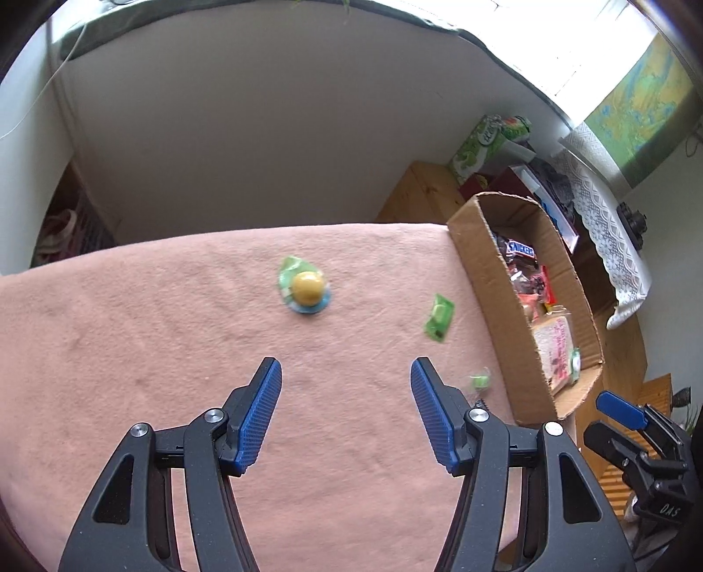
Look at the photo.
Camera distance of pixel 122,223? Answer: around 62.4 centimetres
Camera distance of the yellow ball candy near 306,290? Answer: around 21.4 centimetres
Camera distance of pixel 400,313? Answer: around 24.8 centimetres
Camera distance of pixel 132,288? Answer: around 18.1 centimetres
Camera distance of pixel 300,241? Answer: around 24.6 centimetres
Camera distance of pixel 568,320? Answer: around 26.5 centimetres
